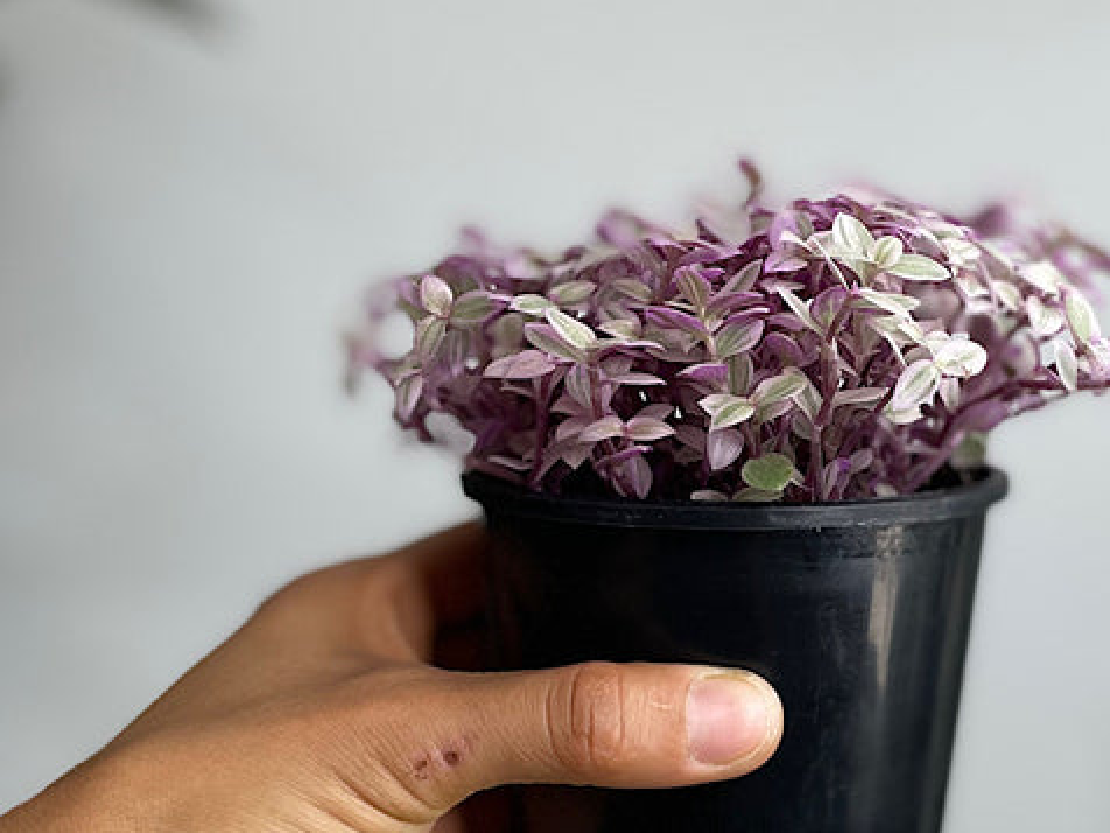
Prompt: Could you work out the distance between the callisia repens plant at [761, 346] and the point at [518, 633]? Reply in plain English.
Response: Straight line: 3.2 in.

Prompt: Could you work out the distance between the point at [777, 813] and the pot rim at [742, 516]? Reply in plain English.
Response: Straight line: 2.5 in.

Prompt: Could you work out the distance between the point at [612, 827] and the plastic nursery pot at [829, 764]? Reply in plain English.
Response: Straight line: 1.8 in.

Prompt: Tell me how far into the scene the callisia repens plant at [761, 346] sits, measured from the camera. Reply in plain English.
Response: It's about 18.1 in away.

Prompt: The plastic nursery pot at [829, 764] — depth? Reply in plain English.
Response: Close to 18.9 in.

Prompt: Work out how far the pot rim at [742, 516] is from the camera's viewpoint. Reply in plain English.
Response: It's roughly 17.9 in from the lens.

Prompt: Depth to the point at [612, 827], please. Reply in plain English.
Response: Somewhere near 19.3 in.

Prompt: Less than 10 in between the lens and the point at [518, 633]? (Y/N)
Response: N

